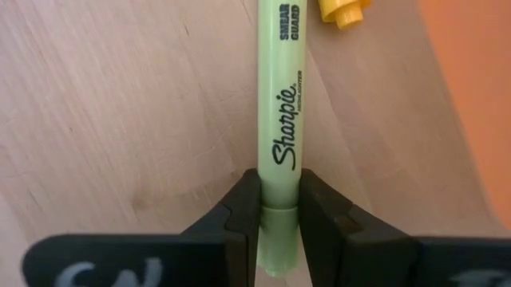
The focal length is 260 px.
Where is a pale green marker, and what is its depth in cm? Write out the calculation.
Location: (283, 14)
Edges: (259, 138), (302, 138)
Span in the image = 302 - 259 = 43 px
True span ~ 1.6 cm
Distance = focal length * true span / span in the image = 260 * 1.6 / 43 = 9.7 cm
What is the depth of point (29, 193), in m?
0.109
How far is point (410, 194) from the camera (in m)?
0.113
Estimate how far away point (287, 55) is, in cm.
9.2
